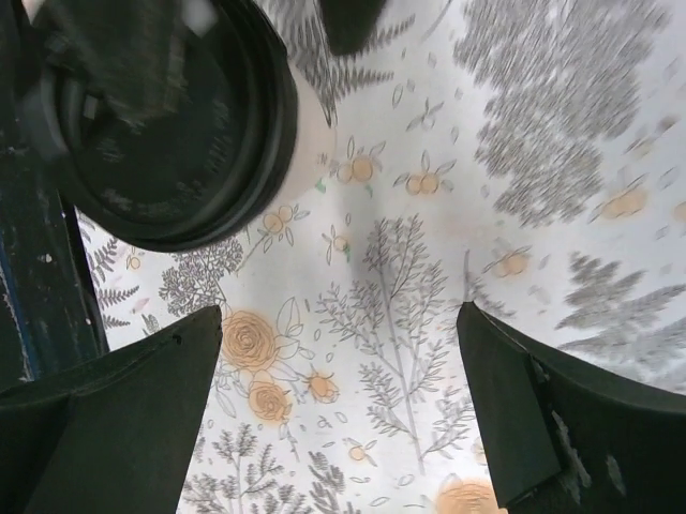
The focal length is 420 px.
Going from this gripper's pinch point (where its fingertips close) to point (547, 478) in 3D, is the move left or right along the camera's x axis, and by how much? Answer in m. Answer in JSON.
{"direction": "right", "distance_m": 0.043}

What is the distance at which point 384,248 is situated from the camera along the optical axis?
0.233 m

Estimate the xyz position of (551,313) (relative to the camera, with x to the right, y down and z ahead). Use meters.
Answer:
(0.108, 0.027, 0.218)

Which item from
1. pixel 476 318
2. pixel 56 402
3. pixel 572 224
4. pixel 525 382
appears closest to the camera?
pixel 56 402

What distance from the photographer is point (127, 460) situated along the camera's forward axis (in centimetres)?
8.5

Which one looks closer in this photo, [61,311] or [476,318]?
[476,318]

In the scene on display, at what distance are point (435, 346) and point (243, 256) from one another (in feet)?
0.408

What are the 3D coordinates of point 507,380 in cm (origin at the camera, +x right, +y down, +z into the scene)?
(4.1, 3.0, 10.5)

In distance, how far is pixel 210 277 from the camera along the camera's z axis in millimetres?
263

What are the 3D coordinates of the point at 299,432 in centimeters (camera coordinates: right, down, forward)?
(-2.8, 10.9, 26.9)

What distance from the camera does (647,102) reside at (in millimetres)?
191

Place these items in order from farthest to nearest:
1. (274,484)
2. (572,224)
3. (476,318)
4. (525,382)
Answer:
(274,484)
(572,224)
(476,318)
(525,382)

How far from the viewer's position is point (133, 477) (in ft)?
0.288

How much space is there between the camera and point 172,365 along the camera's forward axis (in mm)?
107

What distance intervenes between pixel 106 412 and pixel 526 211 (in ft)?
0.653

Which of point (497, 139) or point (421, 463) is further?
point (421, 463)

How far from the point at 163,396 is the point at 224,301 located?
0.165m

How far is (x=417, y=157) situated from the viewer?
0.220 meters

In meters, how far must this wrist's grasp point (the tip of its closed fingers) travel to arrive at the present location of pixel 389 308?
0.094

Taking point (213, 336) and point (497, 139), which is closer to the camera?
point (213, 336)

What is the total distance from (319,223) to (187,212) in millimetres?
117

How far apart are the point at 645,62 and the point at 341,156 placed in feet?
0.484

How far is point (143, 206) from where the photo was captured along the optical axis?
0.427 ft

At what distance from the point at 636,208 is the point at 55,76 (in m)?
0.241

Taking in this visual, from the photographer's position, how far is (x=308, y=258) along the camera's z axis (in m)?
0.245

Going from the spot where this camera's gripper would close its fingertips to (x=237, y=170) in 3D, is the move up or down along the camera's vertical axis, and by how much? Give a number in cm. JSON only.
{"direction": "up", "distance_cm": 4.5}

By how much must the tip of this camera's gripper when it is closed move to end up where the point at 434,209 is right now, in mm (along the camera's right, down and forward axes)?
(50, -47, 73)
